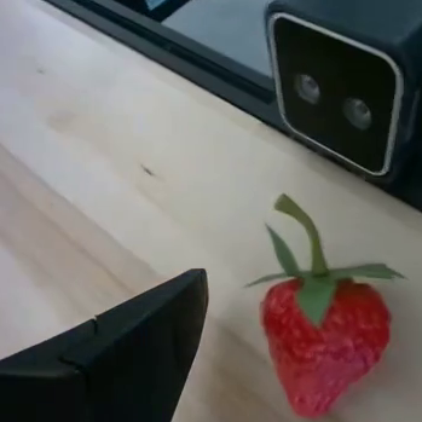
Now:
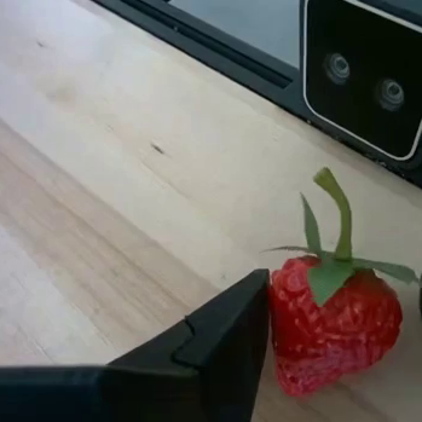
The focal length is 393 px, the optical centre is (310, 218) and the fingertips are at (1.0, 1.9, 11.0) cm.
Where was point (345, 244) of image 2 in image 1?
[319, 261]
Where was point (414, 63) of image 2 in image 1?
[374, 83]
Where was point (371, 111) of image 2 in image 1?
[344, 129]
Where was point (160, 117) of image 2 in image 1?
[151, 139]
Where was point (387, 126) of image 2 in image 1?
[360, 143]
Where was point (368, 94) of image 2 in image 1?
[338, 114]
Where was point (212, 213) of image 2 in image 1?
[197, 232]
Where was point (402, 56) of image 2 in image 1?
[362, 77]
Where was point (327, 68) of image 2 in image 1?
[299, 89]
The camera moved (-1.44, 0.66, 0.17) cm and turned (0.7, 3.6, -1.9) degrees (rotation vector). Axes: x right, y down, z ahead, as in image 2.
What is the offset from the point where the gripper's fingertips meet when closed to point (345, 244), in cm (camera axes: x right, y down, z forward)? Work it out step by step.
Match in image 1: (319, 261)
Lens distortion: small
Without the rotation = (319, 261) rotated by (-0.7, -3.6, 1.9) degrees = (293, 266)
Parallax in x = 293 - 345 = -52 px
Pixels from centre = 293 - 310 = -17 px
Depth = (focal length * move right - pixels from centre * move ahead) / parallax = (393 * (-1.44) - (-17) * 0.17) / (-52) = (-565.92 - (-2.89)) / (-52) = -563.03 / (-52) = 10.8 cm
Right of the camera = (x - centre x) * depth / focal length = (345 - 310) * 10.8 / 393 = 1.0 cm
Down from the camera = (y - centre y) * depth / focal length = (244 - 218) * 10.8 / 393 = 0.7 cm
Offset = (right, down, depth) - fingertips = (1.0, 0.7, 10.8) - (1.0, 1.9, 11.0) = (0.0, -1.2, -0.2) cm
Between the fingers? maybe
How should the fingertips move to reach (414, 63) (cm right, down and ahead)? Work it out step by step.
Match in image 1: (374, 83)
Lens distortion: small
Without the rotation = (374, 83) rotated by (-0.7, -3.6, 1.9) degrees = (353, 91)
Parallax in x = 353 - 414 = -61 px
Pixels from centre = 353 - 310 = 43 px
Depth = (focal length * move right - pixels from centre * move ahead) / parallax = (393 * (-1.44) - 43 * 0.17) / (-61) = (-565.92 - 7.31) / (-61) = -573.23 / (-61) = 9.4 cm
Right of the camera = (x - centre x) * depth / focal length = (414 - 310) * 9.4 / 393 = 2.5 cm
Down from the camera = (y - centre y) * depth / focal length = (63 - 218) * 9.4 / 393 = -3.7 cm
Offset = (right, down, depth) - fingertips = (2.5, -3.7, 9.4) - (1.0, 1.9, 11.0) = (1.5, -5.6, -1.6) cm
Between the fingers? no
